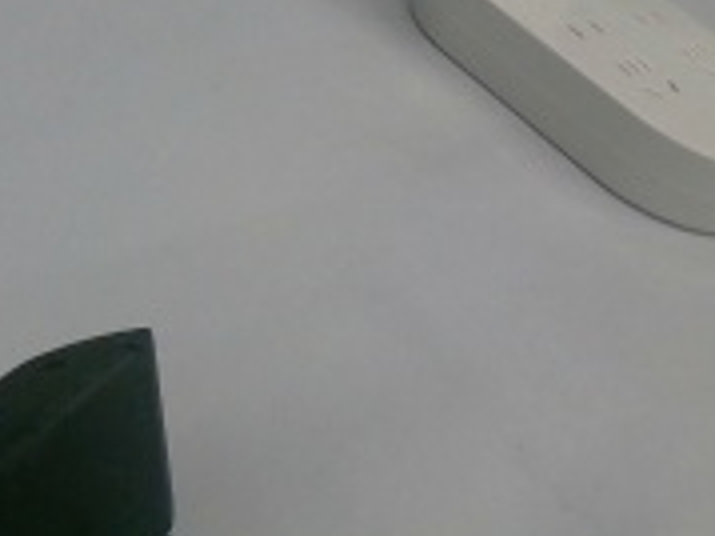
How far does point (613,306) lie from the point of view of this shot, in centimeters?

Looks like 25.2 cm.

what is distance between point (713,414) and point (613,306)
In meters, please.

Looks like 0.044 m.

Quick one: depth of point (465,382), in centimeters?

It's 21.8 cm away.

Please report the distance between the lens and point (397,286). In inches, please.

It's about 9.4 in away.

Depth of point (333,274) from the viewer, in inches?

Depth: 9.3 in.

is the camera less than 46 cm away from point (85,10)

Yes.

